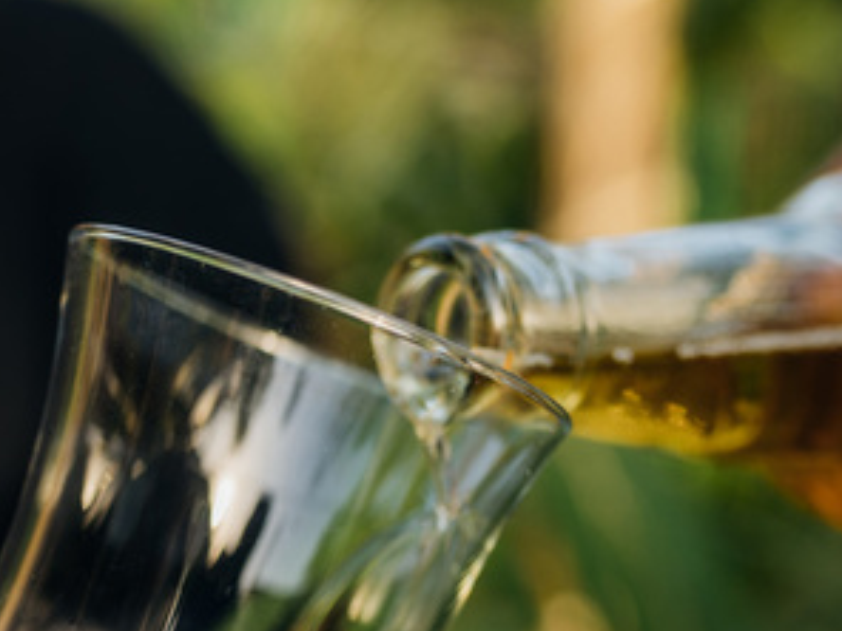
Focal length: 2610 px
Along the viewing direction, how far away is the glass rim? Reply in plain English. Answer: 341mm.
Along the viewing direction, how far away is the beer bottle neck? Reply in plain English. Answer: 394mm.
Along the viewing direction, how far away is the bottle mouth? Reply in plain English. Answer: 387mm.
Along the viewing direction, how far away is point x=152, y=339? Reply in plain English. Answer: 353mm.
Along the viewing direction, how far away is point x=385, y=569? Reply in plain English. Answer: 366mm.
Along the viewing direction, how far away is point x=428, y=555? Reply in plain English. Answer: 368mm.
